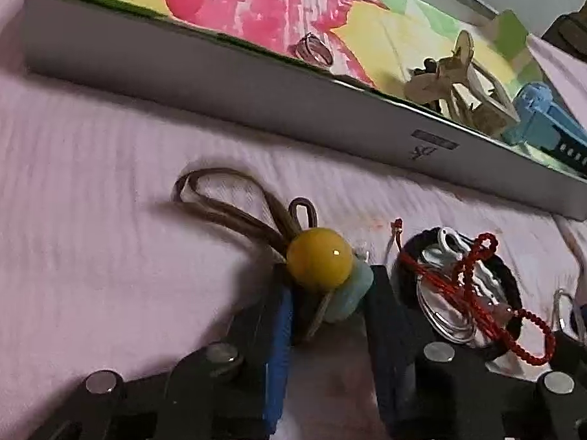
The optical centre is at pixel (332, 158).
Write the position of the yellow-bead charm relative to the camera as x, y, z, in metres, using the axes x right, y up, z backward.
Answer:
-0.002, -0.020, -0.100
